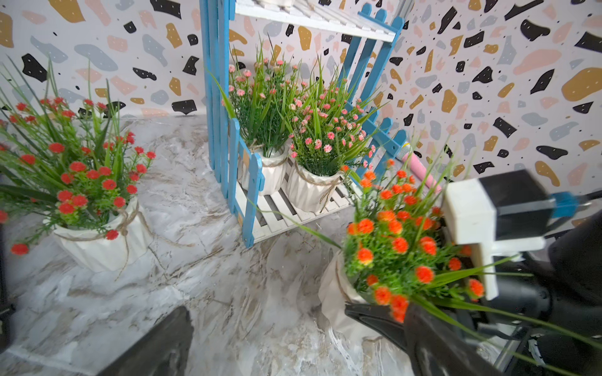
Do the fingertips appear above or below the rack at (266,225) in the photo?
below
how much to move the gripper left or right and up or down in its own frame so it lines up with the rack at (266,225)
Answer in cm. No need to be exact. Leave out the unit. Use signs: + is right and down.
(-5, 12)
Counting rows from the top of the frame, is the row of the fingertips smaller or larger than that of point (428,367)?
smaller
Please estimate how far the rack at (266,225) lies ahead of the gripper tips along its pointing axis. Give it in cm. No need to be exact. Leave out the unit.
24
